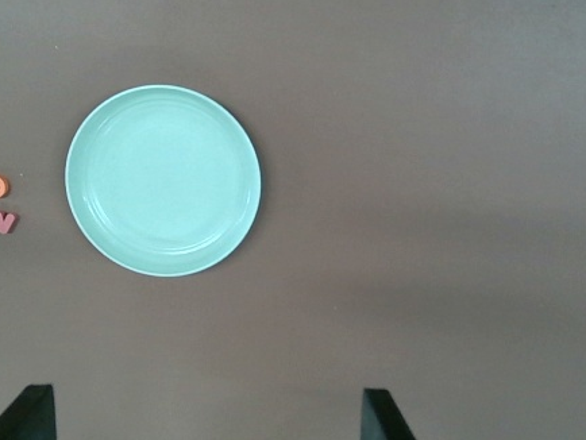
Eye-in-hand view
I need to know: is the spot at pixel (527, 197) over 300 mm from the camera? Yes.
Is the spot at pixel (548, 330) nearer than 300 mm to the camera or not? No.
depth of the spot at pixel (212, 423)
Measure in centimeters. 63.0 cm, roughly.
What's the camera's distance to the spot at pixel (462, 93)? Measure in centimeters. Estimated at 54.0 cm.
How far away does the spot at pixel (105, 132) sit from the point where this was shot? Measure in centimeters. Estimated at 51.7 cm.
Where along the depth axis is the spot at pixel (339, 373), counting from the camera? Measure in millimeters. Estimated at 620 mm.
